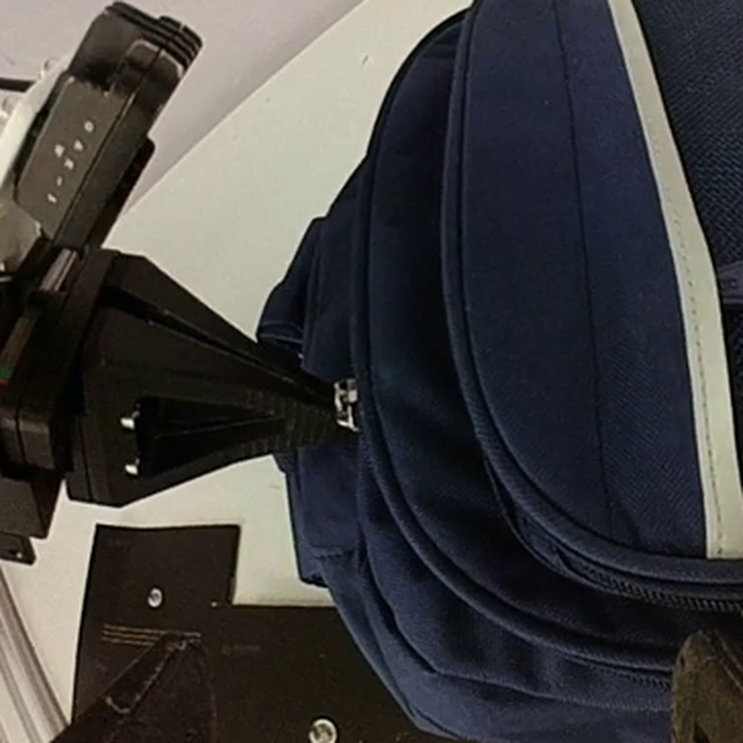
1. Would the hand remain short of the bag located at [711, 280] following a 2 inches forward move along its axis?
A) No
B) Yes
B)
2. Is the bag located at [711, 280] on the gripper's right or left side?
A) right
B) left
A)
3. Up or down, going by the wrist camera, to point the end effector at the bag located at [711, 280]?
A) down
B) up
B)
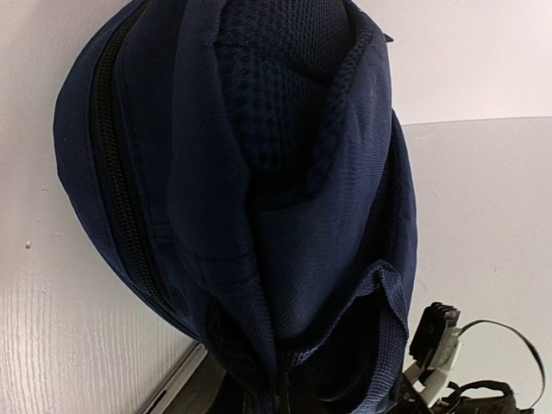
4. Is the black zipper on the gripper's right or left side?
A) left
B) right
A)
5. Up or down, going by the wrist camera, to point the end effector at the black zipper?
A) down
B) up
B)
